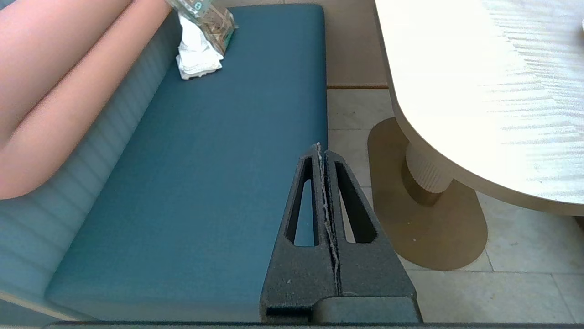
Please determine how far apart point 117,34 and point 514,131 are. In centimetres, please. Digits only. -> 79.2
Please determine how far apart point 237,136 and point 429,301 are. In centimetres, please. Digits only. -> 78.5
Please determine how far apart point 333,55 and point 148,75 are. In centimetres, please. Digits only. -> 95.0
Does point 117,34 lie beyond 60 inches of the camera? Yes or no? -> No
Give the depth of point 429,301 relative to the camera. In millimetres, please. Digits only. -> 942
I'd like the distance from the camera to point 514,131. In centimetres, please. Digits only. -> 33.1
